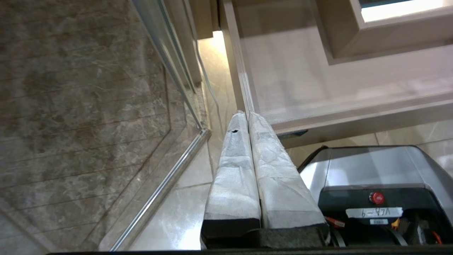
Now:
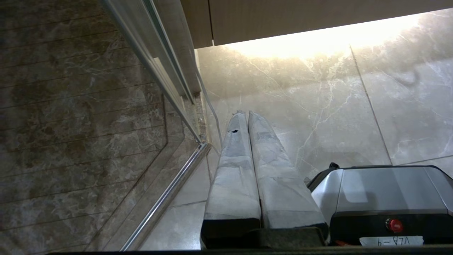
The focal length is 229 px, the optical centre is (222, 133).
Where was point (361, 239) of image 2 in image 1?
[347, 210]
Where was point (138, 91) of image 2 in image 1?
[143, 81]
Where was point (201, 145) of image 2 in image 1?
[203, 131]
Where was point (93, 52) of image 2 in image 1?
[100, 45]
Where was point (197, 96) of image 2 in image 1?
[198, 86]
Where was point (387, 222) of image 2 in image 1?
[370, 195]
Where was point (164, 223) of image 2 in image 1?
[168, 204]
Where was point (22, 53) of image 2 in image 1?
[32, 45]
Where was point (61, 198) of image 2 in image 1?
[71, 181]
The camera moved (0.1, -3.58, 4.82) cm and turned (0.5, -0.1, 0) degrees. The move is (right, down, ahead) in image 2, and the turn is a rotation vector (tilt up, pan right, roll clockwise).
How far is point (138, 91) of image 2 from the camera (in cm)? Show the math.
In image 1: (143, 81)
Lens distortion: small
Corrected for the turn = (143, 81) rotated by (-0.5, 0.1, 0) degrees = (144, 83)
Disparity in y = 83 - 91 = -8 px, too small to triangulate
Depth ≈ 79.5 cm
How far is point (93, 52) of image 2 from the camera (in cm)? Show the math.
In image 1: (100, 45)
Lens distortion: small
Corrected for the turn = (100, 45) rotated by (-0.5, 0.1, 0) degrees = (101, 47)
Disparity in x = 101 - 93 = 8 px, too small to triangulate
Depth ≈ 83.2 cm
